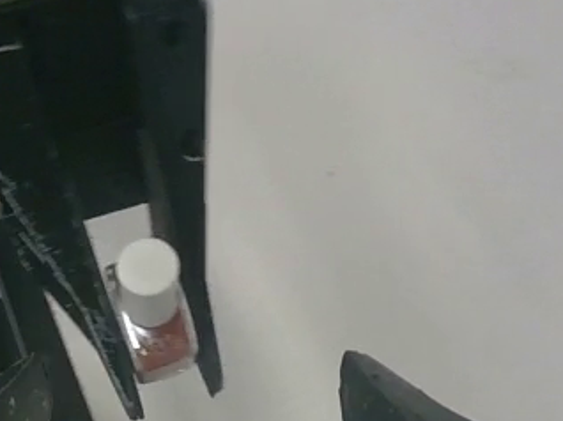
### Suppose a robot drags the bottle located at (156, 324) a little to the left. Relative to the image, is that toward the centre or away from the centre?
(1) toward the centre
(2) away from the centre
2

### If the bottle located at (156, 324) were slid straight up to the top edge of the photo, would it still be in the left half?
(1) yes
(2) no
1

